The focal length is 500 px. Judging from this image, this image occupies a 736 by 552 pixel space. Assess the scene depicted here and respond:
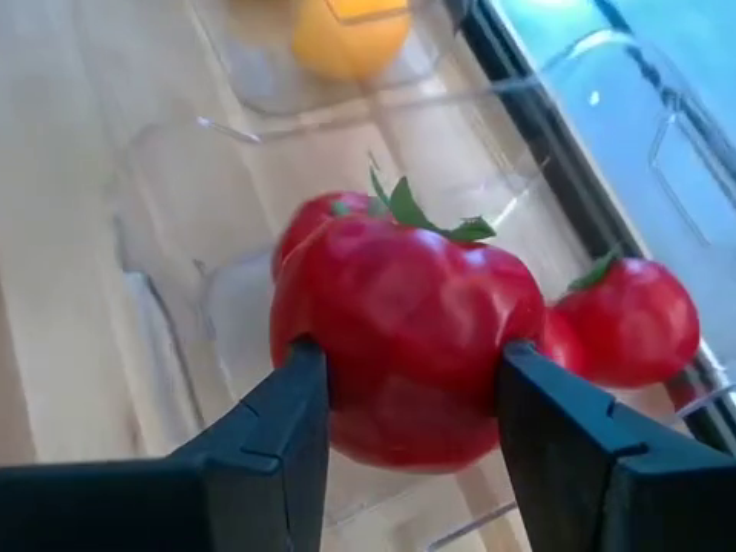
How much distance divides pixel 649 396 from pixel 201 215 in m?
0.277

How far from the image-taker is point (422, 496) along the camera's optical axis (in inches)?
9.74

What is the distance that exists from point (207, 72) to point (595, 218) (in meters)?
0.261

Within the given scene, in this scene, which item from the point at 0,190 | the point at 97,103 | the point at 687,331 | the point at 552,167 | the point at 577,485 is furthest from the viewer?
the point at 552,167

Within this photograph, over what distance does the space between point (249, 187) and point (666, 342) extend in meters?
0.233

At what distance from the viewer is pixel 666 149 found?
35.1cm

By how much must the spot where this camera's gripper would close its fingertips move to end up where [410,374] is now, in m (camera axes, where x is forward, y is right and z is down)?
(-0.009, -0.004, 0.001)

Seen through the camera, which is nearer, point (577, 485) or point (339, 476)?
point (577, 485)

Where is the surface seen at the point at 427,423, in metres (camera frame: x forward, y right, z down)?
(0.105, 0.012, 0.031)

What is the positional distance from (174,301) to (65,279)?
0.181 ft

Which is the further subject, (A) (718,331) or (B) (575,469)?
(A) (718,331)

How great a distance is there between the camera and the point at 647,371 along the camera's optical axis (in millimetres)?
231

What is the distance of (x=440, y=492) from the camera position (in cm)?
24.9

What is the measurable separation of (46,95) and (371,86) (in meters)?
0.196

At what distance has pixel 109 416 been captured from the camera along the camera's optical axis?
9.31 inches

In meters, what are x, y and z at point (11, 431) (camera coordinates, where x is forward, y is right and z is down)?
(0.227, -0.163, 0.071)

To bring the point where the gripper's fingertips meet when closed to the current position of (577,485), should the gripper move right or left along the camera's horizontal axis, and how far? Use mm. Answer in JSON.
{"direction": "right", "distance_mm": 17}

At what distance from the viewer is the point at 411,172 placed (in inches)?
12.42

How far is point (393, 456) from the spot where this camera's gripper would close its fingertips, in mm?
22

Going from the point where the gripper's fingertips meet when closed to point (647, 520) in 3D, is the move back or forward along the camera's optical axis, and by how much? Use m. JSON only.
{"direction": "back", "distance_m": 0.055}

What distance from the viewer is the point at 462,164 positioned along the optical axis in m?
0.324

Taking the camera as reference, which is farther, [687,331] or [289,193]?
[289,193]

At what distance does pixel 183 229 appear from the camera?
276mm

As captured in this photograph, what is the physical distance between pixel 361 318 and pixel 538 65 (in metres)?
0.314

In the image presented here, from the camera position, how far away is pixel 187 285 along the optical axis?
0.870 feet

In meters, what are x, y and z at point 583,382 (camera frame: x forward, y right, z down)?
(0.082, 0.036, 0.018)

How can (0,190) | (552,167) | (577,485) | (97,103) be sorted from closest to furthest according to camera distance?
(577,485) < (0,190) < (97,103) < (552,167)
